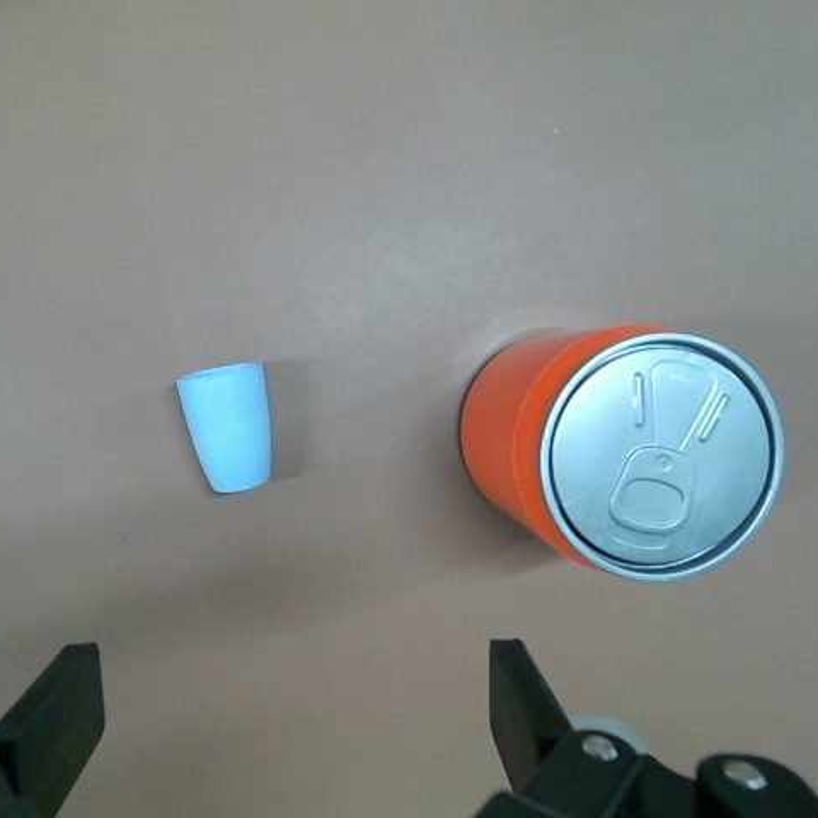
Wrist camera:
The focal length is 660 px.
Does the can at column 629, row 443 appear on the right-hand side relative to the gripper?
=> yes
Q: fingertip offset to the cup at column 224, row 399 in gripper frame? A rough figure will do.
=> The fingertips need to go 83 millimeters to the left, 24 millimeters up and 400 millimeters forward.
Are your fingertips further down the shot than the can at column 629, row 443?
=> Yes.
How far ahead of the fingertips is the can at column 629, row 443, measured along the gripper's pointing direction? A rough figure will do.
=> Something like 268 millimeters.
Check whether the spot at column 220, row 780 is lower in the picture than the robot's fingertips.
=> Yes.
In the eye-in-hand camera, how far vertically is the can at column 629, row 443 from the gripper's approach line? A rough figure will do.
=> 8 millimeters up in the tool frame.
